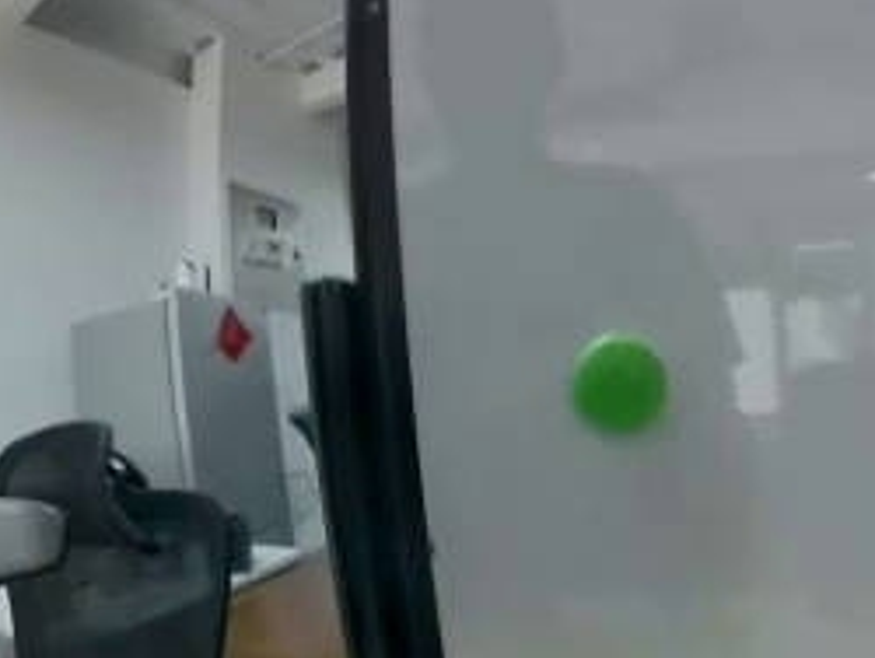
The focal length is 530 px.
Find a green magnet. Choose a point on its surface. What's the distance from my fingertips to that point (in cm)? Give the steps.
Where the fingertips would meet: pixel (482, 655), depth ≈ 10.7 cm
Green magnet: pixel (614, 379), depth ≈ 19.5 cm
Forward = object depth − fingertip depth = 19.5 − 10.7 = 8.8 cm
Right of the fingertips ≈ 4.4 cm
Down from the fingertips ≈ -6.3 cm
Total distance = √(forward² + right² + down²) = √(8.8² + 4.4² + (-6.3)²) = 11.7 cm
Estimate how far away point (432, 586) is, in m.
0.23
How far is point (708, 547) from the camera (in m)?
0.19
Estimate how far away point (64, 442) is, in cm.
69.2
